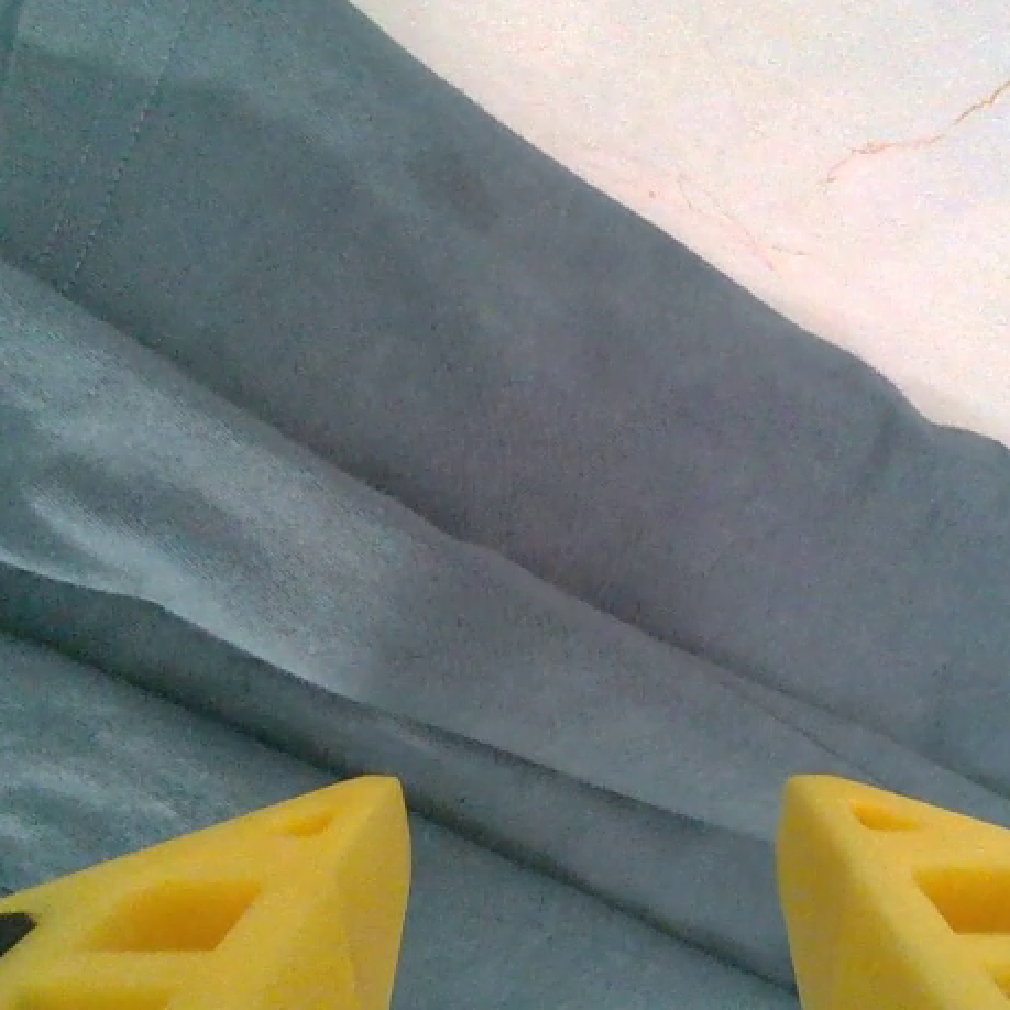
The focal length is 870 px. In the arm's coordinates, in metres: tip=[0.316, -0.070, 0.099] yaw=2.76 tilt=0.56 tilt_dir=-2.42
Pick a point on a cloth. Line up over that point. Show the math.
Cloth: pixel (425, 520)
Going straight down, the gripper lands at: (489, 702)
Error right in the picture ≈ -0.011 m
Error up in the picture ≈ 0.035 m
Picture right, in the arm's axes = (cos(yaw), sin(yaw)) = (cos(2.76), sin(2.76)) = (-0.928, 0.372)
Picture up, in the arm's axes = (-sin(yaw), cos(yaw)) = (-0.372, -0.928)
Move = error right × picture right + error up × picture up = -0.011 × (-0.928, 0.372) + 0.035 × (-0.372, -0.928) = (-0.003, -0.037) m
New position = tip + move = (0.316, -0.070) + (-0.003, -0.037) = (0.313, -0.107) m
Length of the move = √((-0.003)² + (-0.037)²) = 0.037 m
Lined up to begin with (within 0.02 m)? 0.037 ≥ 0.02, so no
